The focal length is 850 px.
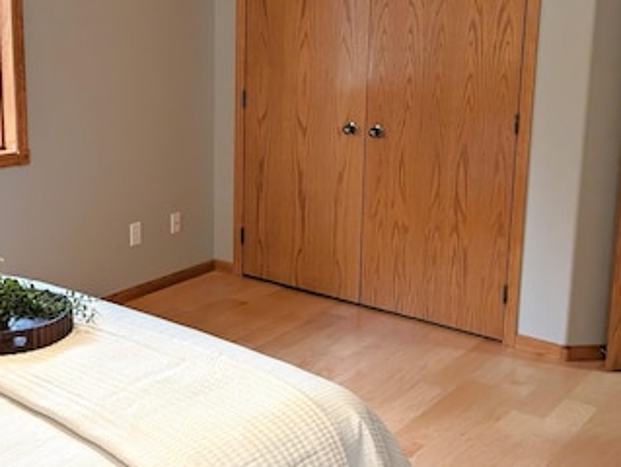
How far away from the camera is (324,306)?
4407 millimetres

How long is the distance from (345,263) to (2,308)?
7.92 feet

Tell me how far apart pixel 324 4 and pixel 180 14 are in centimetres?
76

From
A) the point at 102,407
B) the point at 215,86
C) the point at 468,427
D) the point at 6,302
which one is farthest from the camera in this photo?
the point at 215,86

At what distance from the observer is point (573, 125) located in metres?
3.64

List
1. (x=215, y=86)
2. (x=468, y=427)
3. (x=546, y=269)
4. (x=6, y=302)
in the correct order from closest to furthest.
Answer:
(x=6, y=302), (x=468, y=427), (x=546, y=269), (x=215, y=86)

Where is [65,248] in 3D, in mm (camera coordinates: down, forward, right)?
(71, 3913, -1162)

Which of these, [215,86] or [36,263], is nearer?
[36,263]

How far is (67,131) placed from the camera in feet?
12.5

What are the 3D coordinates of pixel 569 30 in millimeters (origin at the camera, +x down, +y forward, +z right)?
(-836, 3561, 1048)

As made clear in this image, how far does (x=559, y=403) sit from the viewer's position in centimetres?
346

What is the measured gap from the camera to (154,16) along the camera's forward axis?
163 inches

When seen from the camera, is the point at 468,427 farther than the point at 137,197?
No

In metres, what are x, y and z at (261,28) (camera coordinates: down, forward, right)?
(-1.08, 4.39, -0.26)

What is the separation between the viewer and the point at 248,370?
2.06 metres

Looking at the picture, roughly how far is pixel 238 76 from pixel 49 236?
54.5 inches

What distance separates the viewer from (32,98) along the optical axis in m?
3.59

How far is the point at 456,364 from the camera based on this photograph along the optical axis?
377cm

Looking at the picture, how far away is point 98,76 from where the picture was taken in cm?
389

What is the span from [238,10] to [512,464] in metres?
2.64

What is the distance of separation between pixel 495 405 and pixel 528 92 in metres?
1.31

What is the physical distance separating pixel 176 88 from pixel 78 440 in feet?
9.52

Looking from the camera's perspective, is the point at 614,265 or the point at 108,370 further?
the point at 614,265
